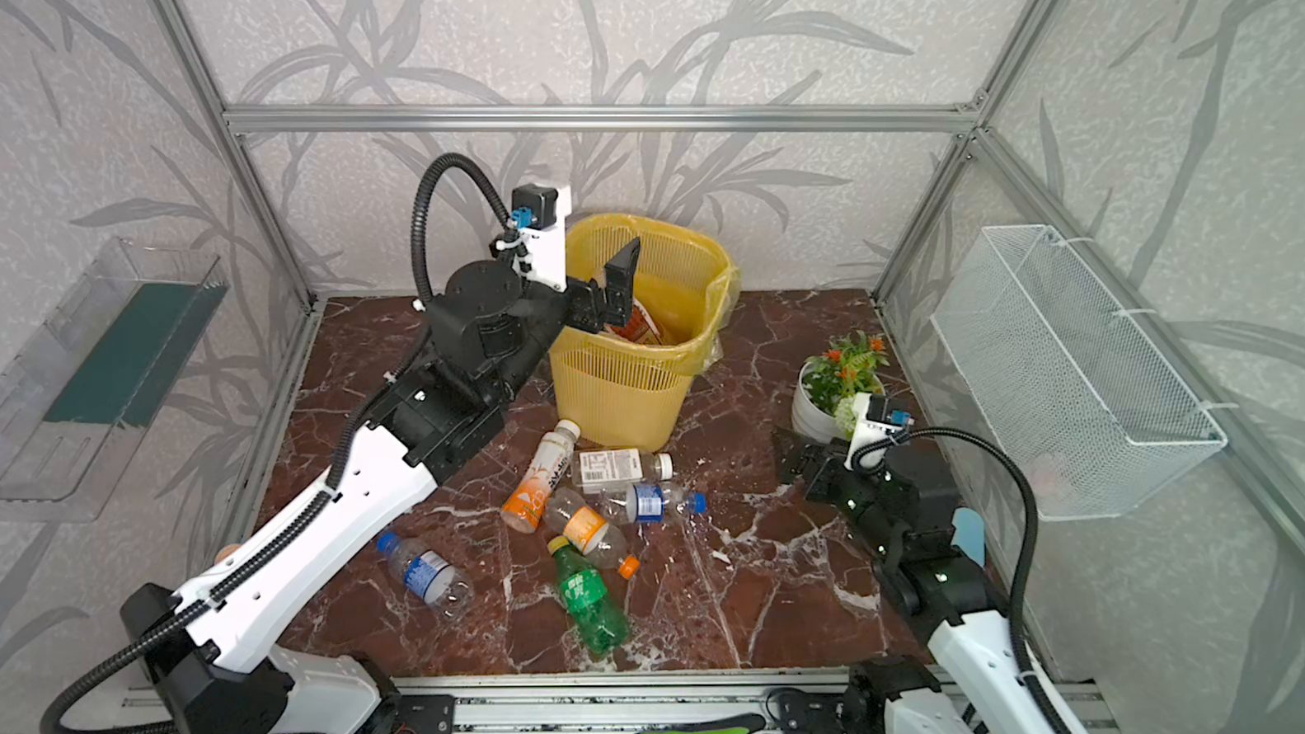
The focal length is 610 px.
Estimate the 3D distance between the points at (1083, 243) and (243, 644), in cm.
100.8
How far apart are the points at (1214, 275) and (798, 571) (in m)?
0.582
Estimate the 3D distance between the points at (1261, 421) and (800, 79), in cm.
68.0
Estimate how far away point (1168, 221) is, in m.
0.687
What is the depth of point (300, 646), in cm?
81.5
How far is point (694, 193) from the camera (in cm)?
109.8
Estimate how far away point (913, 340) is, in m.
1.194
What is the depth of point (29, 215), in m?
0.645
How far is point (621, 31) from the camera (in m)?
0.885
